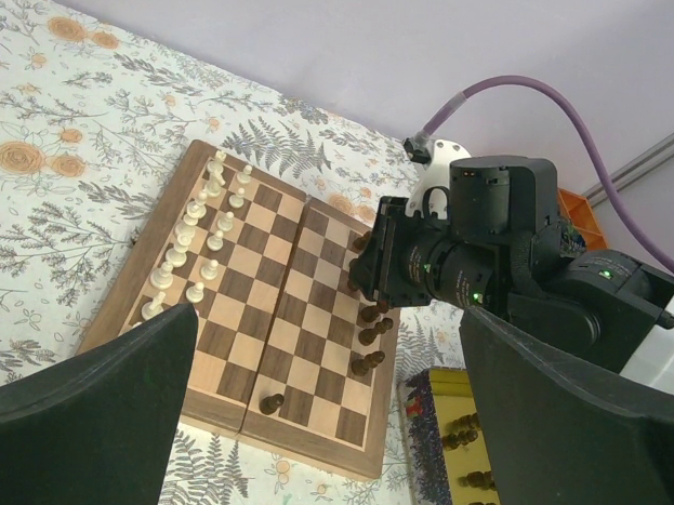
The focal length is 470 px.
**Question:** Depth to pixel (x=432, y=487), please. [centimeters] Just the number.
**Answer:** 44.2

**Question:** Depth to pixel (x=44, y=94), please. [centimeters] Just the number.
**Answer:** 48.7

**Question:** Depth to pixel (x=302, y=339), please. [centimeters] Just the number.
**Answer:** 46.3

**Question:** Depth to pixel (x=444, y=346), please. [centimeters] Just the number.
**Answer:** 58.8

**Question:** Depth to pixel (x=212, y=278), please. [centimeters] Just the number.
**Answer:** 44.5

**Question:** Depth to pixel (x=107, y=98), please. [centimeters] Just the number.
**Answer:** 52.4

